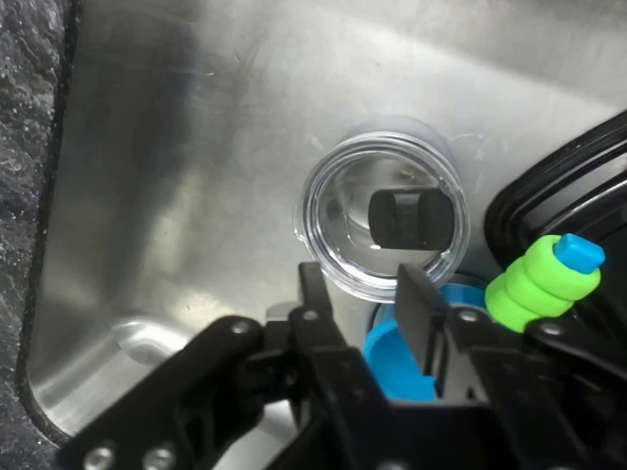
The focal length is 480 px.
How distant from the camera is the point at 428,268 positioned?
0.868 feet

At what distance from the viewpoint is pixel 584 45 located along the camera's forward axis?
311 mm

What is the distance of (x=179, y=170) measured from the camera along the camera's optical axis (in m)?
0.385

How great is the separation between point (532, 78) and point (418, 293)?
9.33 inches

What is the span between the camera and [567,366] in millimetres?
118

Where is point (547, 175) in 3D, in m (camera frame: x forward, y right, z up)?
(0.332, 0.154, 0.039)

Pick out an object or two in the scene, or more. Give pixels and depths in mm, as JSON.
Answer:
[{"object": "rectangular grey-steel sink", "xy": [237, 216], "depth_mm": 402}]

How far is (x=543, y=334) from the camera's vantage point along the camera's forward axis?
0.123 meters

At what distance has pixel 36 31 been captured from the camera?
238mm

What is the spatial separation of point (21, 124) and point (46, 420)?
0.714 feet

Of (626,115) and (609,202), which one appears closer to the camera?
(609,202)

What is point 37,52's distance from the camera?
0.792ft

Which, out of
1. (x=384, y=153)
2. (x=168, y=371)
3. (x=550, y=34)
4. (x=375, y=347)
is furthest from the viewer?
(x=375, y=347)

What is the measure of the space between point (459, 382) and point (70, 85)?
0.807ft

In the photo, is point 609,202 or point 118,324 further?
point 118,324

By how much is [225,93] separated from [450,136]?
17.1 centimetres

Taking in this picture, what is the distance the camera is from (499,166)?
1.136 ft

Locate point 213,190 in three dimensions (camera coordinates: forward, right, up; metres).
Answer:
(0.395, -0.084, 0.037)
